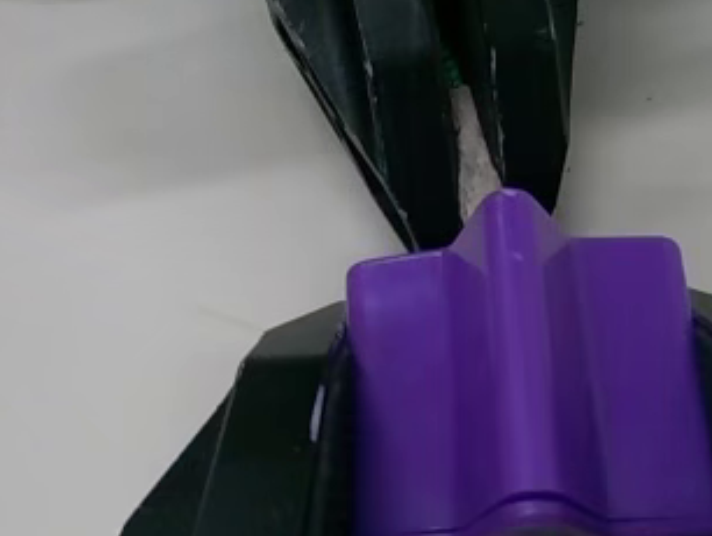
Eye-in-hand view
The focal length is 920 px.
Is distance camera to the spot at x=566, y=290 smaller than 6 in? True or false? Answer: true
Please report the distance between the lens and the spot at x=536, y=299. Round it. Answer: 3 in
Which is closer to where the photo was taken from, the spot at x=689, y=427 or the spot at x=682, y=199? Answer: the spot at x=689, y=427
Ranking the spot at x=226, y=96 and the spot at x=392, y=422 by distance from the camera, which comes out farther? Answer: the spot at x=226, y=96
How far away from the viewer does the spot at x=592, y=264 sit? Round it. Answer: 3 in
